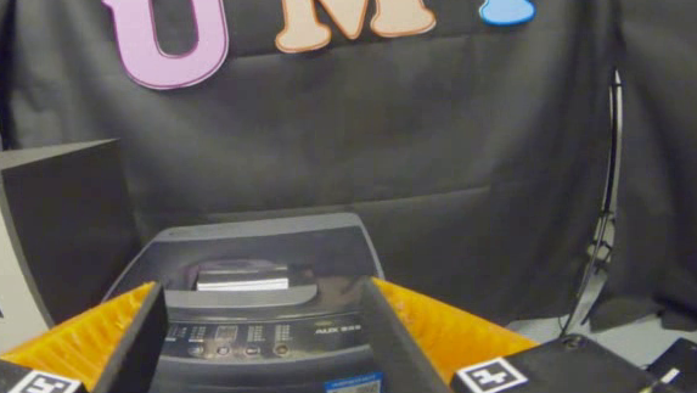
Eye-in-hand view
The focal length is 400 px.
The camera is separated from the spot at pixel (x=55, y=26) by 781 millimeters.
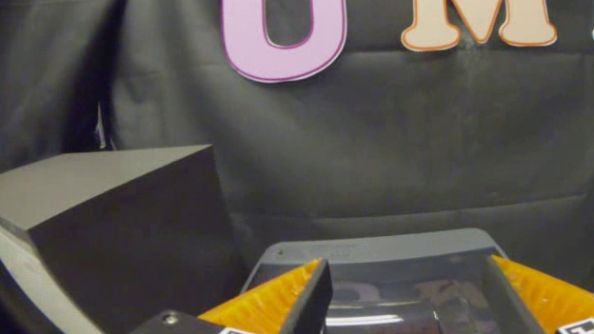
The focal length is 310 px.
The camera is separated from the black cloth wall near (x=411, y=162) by 576 millimeters.
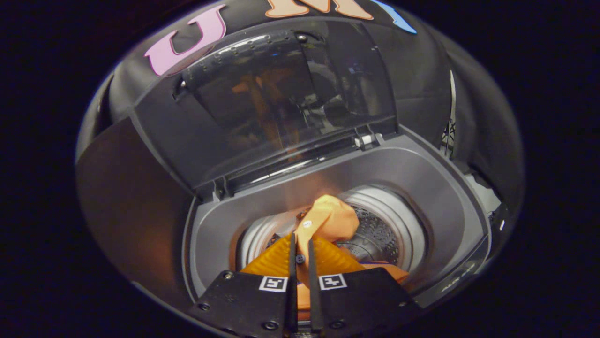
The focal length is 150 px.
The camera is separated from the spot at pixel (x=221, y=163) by 271 millimeters.
